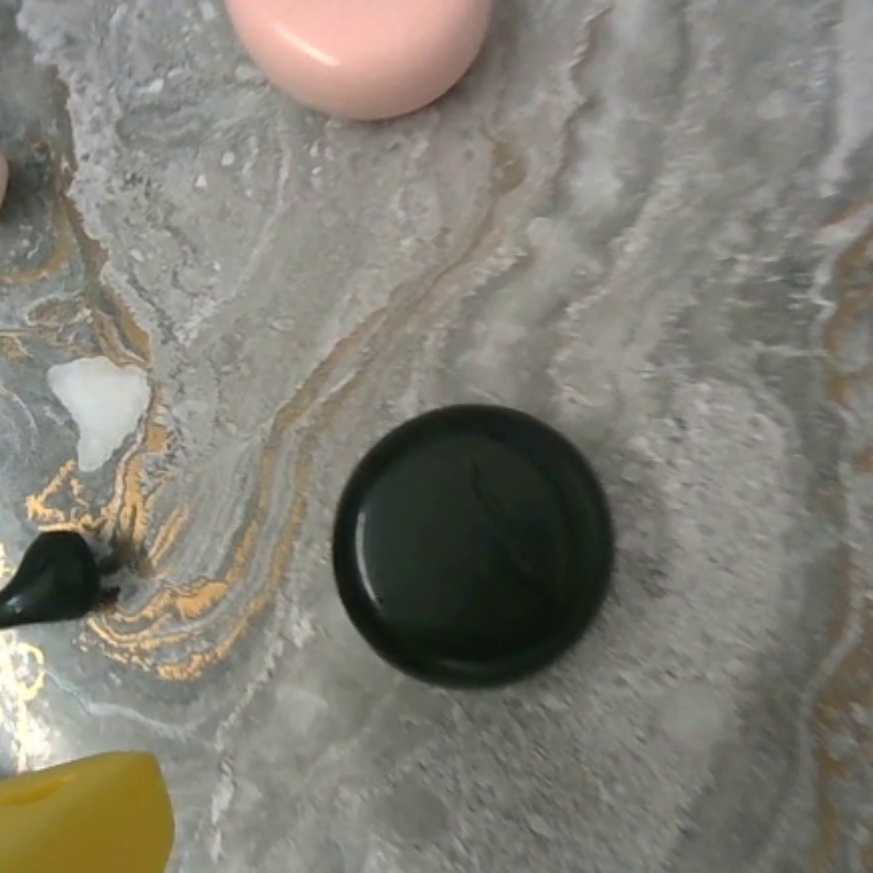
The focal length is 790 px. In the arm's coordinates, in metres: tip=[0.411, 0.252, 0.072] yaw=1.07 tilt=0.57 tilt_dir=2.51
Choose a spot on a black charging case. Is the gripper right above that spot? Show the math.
Black charging case: at (475, 544)
Spot straight below the gripper: (529, 710)
Gap right in the image ≈ -0.010 m
Gap up in the image ≈ 0.030 m
Image right, in the arm's axes = (cos(yaw), sin(yaw)) = (cos(1.07), sin(1.07)) = (0.480, 0.877)
Image up, in the arm's axes = (-sin(yaw), cos(yaw)) = (-0.877, 0.480)
Move = gap right × image right + gap up × image up = -0.010 × (0.480, 0.877) + 0.030 × (-0.877, 0.480) = (-0.031, 0.006) m
Goal = tip + move = (0.411, 0.252) + (-0.031, 0.006) = (0.380, 0.258) m
Length of the move = √((-0.031)² + 0.006²) = 0.032 m
Lined up (within 0.02 m)? 0.032 ≥ 0.02, so no
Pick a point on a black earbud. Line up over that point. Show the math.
Black earbud: at (21, 590)
Spot straight below the gripper: (529, 710)
Gap right in the image ≈ -0.087 m
Gap up in the image ≈ 0.024 m
Image right, in the arm's axes = (cos(yaw), sin(yaw)) = (cos(1.07), sin(1.07)) = (0.480, 0.877)
Image up, in the arm's axes = (-sin(yaw), cos(yaw)) = (-0.877, 0.480)
Move = gap right × image right + gap up × image up = -0.087 × (0.480, 0.877) + 0.024 × (-0.877, 0.480) = (-0.063, -0.065) m
Goal = tip + move = (0.411, 0.252) + (-0.063, -0.065) = (0.348, 0.187) m
Length of the move = √((-0.063)² + (-0.065)²) = 0.091 m
Lined up already (within 0.02 m)? 0.091 ≥ 0.02, so no
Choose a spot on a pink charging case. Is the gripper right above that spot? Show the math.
Pink charging case: at (357, 41)
Spot straight below the gripper: (529, 710)
Gap right in the image ≈ -0.030 m
Gap up in the image ≈ 0.119 m
Image right, in the arm's axes = (cos(yaw), sin(yaw)) = (cos(1.07), sin(1.07)) = (0.480, 0.877)
Image up, in the arm's axes = (-sin(yaw), cos(yaw)) = (-0.877, 0.480)
Move = gap right × image right + gap up × image up = -0.030 × (0.480, 0.877) + 0.119 × (-0.877, 0.480) = (-0.119, 0.031) m
Goal = tip + move = (0.411, 0.252) + (-0.119, 0.031) = (0.292, 0.283) m
Length of the move = √((-0.119)² + 0.031²) = 0.123 m
Lined up (within 0.02 m)? 0.123 ≥ 0.02, so no
